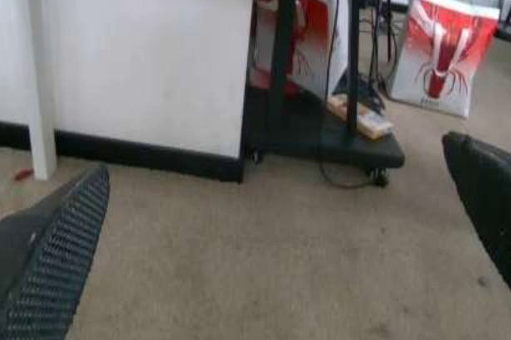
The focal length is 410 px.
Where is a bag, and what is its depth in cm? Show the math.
Position in the image: (445, 40)
Endpoints: (400, 42), (478, 62)
Apparent size = sqrt((478 - 400)^2 + (62 - 42)^2) = 81 px
Physical size ≈ 26.6 cm
Distance = focal length * physical size / apparent size = 410 * 26.6 / 81 = 134.6 cm
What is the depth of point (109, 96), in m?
0.90
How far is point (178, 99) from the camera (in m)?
0.90
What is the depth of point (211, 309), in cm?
66.8
